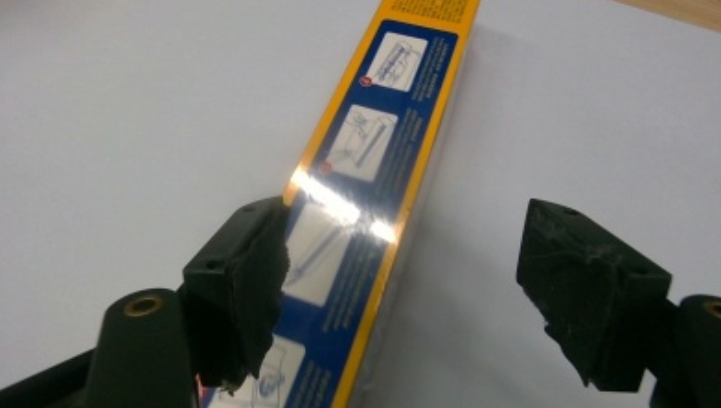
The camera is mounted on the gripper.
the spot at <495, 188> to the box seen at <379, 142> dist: 85 millimetres
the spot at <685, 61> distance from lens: 268 millimetres
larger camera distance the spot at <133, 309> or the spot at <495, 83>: the spot at <495, 83>
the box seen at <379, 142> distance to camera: 175 millimetres
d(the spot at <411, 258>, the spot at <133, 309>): 152 millimetres
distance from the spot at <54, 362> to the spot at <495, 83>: 287 millimetres
